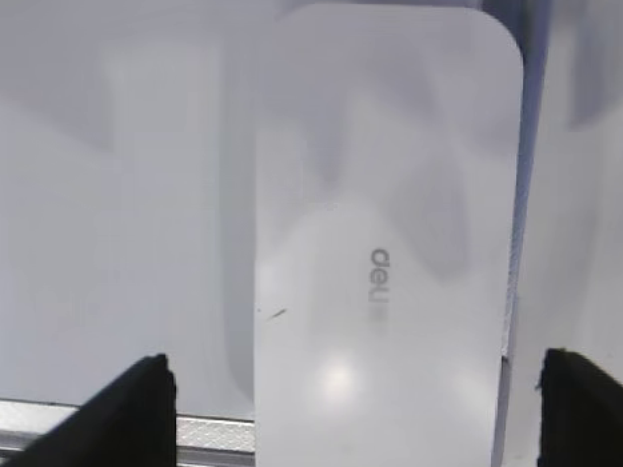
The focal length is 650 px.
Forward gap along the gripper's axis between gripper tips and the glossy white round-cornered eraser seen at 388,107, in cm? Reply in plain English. To be level with the glossy white round-cornered eraser seen at 388,107, the gripper must still advance 5.5 cm.
